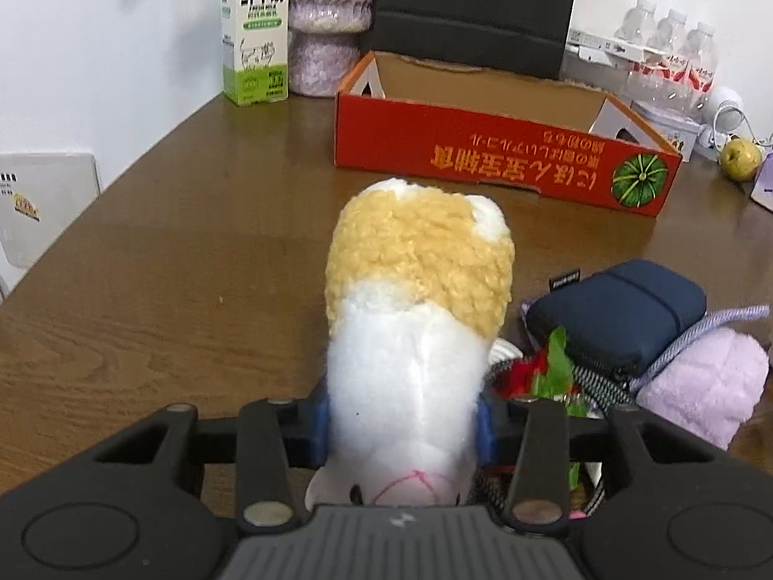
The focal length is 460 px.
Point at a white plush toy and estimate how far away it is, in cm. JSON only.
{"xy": [418, 262], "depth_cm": 12.2}
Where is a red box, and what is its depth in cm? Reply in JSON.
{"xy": [407, 117], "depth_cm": 37.5}
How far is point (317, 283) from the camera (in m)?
0.277
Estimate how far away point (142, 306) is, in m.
0.241
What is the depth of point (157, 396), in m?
0.193
